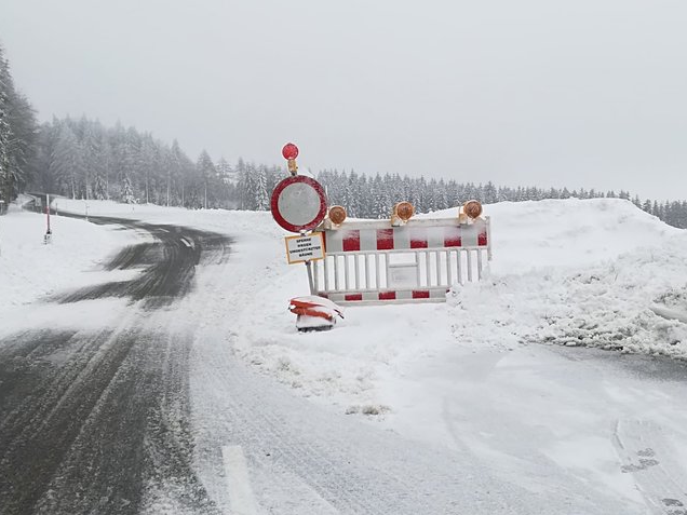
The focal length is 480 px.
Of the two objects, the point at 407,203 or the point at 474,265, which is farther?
the point at 474,265

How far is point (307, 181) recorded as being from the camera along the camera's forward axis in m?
5.94

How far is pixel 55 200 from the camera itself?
72.8 m

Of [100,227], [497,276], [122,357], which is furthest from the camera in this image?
[100,227]

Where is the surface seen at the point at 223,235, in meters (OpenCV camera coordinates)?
(-4.98, -0.89, 19.72)

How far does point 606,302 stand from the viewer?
5.19m

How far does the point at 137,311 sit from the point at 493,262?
5609mm

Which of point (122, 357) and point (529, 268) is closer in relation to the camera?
point (122, 357)

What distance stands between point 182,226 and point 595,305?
1009 inches

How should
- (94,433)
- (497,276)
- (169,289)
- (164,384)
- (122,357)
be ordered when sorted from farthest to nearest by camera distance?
(169,289)
(497,276)
(122,357)
(164,384)
(94,433)

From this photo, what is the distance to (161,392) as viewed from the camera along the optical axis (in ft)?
12.7

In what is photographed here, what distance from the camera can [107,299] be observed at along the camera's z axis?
8271 mm

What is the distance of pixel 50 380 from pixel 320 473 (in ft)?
9.79

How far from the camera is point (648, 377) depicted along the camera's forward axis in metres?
3.83

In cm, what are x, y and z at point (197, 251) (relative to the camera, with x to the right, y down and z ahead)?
(-459, -20, 1497)

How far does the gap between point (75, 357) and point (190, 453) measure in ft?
9.37

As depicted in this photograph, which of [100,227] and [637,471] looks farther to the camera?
[100,227]

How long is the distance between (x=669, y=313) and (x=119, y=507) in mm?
4953

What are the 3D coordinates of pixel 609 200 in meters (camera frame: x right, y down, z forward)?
(6.89, -1.48, 12.38)

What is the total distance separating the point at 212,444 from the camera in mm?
2927

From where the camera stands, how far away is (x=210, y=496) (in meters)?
2.35

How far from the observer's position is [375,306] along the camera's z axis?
6539mm

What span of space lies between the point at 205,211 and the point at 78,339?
120 feet
